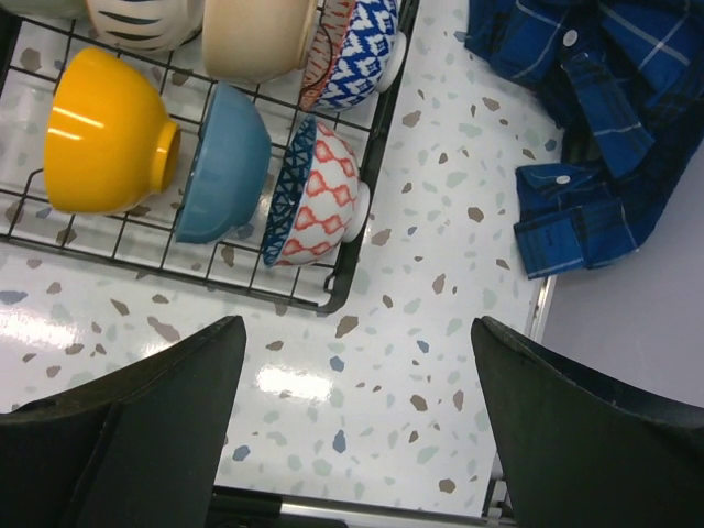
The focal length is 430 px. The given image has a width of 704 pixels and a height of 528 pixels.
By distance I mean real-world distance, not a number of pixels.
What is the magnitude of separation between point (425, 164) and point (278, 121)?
144 millimetres

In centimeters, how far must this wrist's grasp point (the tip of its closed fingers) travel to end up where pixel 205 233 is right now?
17.8

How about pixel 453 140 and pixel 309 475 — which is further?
pixel 453 140

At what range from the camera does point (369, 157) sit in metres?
0.368

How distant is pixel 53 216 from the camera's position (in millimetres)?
342

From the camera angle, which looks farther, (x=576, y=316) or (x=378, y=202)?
(x=576, y=316)

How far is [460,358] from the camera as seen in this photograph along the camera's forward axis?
0.435 m

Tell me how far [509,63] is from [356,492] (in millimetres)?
426

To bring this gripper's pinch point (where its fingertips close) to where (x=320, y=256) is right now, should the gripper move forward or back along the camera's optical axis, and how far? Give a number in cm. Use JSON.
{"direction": "forward", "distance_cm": 16.1}

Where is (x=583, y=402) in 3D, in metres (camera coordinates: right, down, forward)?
(0.039, 0.023, 0.075)

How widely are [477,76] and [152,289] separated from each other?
370 mm

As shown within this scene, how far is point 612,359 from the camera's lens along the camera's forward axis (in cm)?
40.9

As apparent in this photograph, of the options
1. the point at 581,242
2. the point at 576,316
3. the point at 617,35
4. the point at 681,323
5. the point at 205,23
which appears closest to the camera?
the point at 205,23

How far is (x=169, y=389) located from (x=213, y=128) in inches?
8.09

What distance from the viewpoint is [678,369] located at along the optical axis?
348 millimetres

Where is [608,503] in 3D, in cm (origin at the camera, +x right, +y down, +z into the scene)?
(3.9, 3.7, 6.8)

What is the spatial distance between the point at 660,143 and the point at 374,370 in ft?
1.036

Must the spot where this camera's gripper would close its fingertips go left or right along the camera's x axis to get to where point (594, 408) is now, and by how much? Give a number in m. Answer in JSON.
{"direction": "right", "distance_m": 0.040}

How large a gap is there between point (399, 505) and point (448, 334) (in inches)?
6.82

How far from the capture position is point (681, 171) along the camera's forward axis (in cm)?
34.6

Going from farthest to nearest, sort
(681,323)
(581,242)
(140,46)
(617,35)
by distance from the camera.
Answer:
(581,242) → (681,323) → (617,35) → (140,46)

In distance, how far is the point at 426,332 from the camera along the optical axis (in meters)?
0.425

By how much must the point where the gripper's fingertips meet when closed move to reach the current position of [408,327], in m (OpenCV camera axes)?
(0.048, 0.037, 0.271)

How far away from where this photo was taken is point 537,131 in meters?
0.454

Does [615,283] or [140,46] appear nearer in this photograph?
[140,46]

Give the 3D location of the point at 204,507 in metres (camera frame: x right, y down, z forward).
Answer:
(-0.041, 0.061, 0.111)

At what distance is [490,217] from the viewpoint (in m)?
0.441
